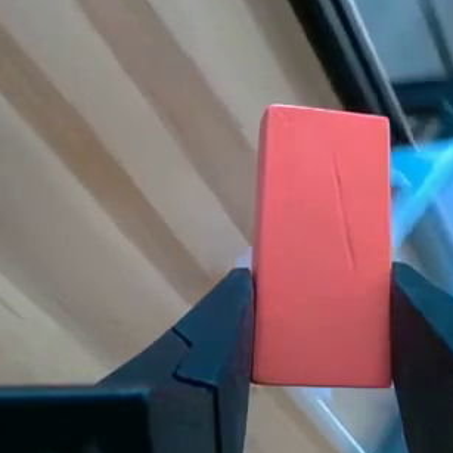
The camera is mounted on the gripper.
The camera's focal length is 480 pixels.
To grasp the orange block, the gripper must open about three centimetres.
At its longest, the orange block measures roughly six centimetres.
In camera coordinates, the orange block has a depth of ten centimetres.
